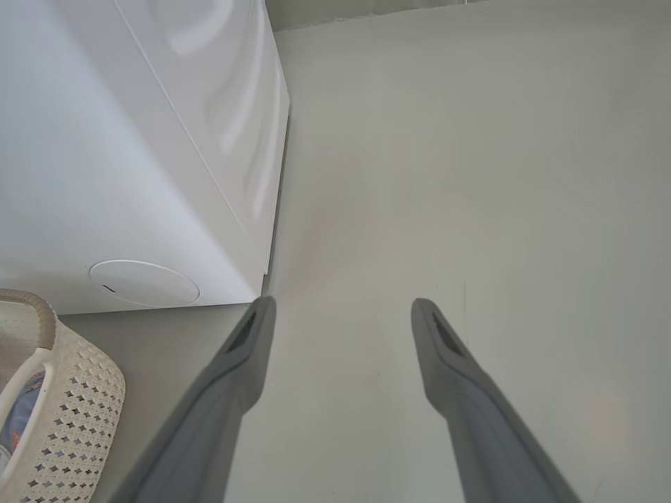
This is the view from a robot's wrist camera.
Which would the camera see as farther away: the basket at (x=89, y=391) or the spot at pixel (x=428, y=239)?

spot at pixel (x=428, y=239)

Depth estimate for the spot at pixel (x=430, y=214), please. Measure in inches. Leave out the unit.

17.5

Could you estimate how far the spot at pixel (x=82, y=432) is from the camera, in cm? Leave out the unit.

29.9

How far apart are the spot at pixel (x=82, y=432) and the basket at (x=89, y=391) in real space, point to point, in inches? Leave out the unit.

1.4

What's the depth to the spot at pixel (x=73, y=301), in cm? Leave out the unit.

39.9

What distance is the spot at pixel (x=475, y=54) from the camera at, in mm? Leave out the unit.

632

